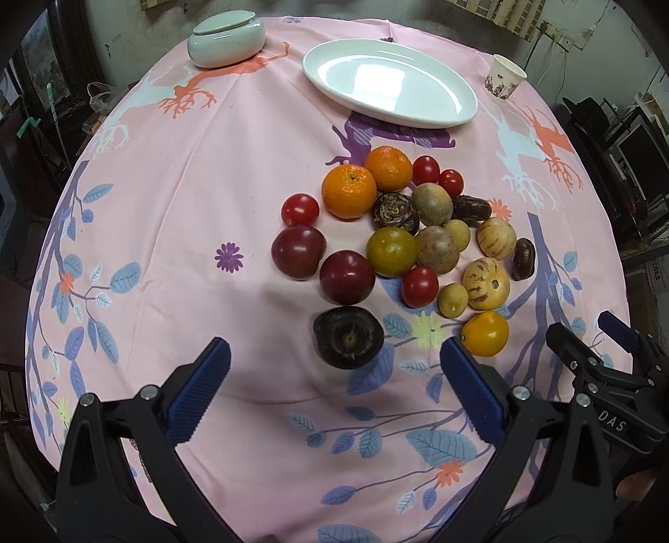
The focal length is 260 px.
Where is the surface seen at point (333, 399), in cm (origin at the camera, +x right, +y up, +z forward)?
(-0.1, -9.8, 17.0)

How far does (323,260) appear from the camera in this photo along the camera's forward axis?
208 mm

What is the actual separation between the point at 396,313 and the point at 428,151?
192 millimetres

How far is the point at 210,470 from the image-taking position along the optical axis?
13.8 cm

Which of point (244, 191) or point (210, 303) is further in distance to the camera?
point (244, 191)

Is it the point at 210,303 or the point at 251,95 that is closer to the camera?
the point at 210,303

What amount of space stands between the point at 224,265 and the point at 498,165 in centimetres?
34.7

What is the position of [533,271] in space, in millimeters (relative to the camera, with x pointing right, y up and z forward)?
(204, -6, 206)

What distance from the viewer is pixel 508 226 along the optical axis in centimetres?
20.3

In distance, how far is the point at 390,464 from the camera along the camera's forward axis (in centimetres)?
15.2

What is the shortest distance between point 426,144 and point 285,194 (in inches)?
7.02

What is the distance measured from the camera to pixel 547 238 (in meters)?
0.244

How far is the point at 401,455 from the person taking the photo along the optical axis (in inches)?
6.11

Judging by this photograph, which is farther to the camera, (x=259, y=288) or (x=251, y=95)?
(x=251, y=95)

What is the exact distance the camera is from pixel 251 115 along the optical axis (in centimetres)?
25.7

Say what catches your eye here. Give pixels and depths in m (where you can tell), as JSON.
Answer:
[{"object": "yellow-orange tomato", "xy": [485, 333], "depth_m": 0.171}, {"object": "pale lidded bowl", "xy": [225, 37]}, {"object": "dark water chestnut", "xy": [348, 337]}, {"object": "paper cup", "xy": [504, 77], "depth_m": 0.285}, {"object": "empty white oval plate", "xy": [388, 82], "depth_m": 0.303}]

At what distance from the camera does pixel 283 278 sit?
0.199 meters

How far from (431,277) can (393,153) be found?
0.115 meters
